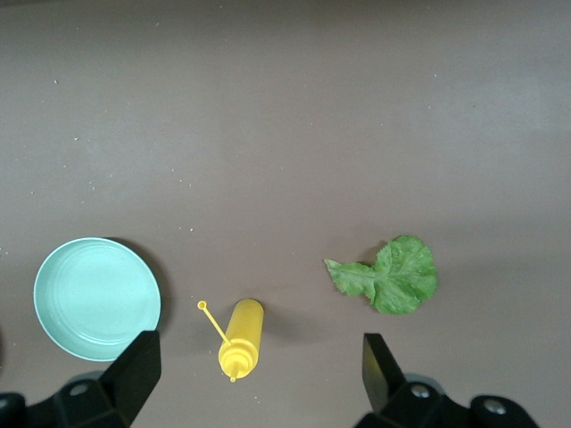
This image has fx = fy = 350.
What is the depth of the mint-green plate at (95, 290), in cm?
56.0
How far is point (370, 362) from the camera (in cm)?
13.3
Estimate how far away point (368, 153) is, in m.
0.512
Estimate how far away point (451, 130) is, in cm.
50.3
